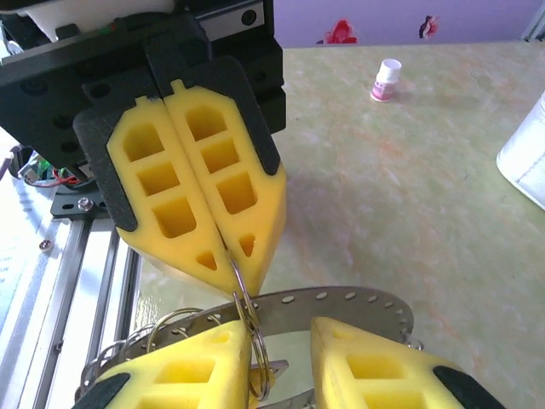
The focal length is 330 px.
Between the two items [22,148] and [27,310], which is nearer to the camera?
[27,310]

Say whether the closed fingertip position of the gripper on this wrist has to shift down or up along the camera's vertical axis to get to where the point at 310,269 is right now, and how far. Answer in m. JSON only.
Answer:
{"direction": "down", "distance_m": 0.023}

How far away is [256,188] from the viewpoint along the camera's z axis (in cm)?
9.9

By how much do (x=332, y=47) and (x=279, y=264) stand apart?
16.48 inches

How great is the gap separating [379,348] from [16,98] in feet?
0.405

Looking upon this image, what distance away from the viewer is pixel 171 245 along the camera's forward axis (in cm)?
9.3

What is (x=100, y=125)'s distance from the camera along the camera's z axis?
3.80 inches

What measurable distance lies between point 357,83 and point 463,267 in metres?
0.306

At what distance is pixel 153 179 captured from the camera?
0.098m

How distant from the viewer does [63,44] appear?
0.330 ft

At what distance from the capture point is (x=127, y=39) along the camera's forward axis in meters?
0.101

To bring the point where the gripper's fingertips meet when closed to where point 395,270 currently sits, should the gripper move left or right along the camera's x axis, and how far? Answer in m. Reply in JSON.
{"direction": "right", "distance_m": 0.110}

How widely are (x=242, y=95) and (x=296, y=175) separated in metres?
0.275

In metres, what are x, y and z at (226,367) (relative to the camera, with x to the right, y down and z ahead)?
(-0.010, 0.033, 0.066)

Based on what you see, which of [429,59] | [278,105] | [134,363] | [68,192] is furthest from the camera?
[429,59]

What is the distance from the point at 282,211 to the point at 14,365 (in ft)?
0.885

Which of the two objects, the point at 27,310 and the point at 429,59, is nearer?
the point at 27,310

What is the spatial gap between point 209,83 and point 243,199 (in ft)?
0.123

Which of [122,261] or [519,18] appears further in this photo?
[519,18]

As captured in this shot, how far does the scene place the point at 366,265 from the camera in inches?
12.16

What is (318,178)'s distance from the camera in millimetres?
373

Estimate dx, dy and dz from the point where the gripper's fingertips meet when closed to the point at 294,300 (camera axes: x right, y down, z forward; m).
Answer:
(0.004, -0.006, 0.013)

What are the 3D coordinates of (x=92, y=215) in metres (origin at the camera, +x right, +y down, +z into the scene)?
(-0.180, 0.010, 0.326)

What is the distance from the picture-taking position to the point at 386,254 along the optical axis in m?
0.317

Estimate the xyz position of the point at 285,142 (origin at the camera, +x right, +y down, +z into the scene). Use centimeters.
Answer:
(1.3, -7.6, 40.7)

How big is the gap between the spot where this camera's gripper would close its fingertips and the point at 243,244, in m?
0.027

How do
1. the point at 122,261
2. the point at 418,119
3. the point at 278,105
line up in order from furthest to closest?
the point at 418,119 → the point at 122,261 → the point at 278,105
